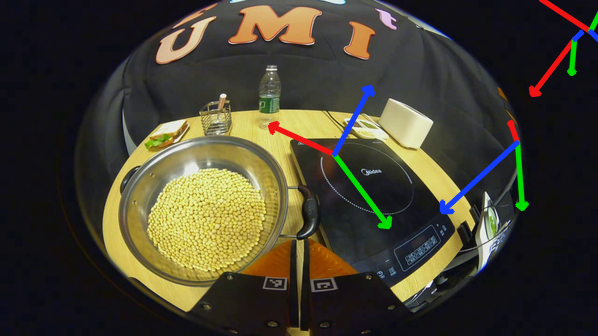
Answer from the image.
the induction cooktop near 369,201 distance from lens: 20.8 centimeters
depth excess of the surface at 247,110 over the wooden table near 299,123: 12.7 centimeters
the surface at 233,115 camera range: 52.7 centimeters
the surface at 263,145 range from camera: 38.4 centimeters
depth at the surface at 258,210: 21.8 centimeters
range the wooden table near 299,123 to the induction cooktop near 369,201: 39.7 centimeters
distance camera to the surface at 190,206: 20.1 centimeters
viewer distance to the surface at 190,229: 17.1 centimeters
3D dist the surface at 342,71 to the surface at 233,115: 54.8 centimeters
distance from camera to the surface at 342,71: 53.5 centimeters
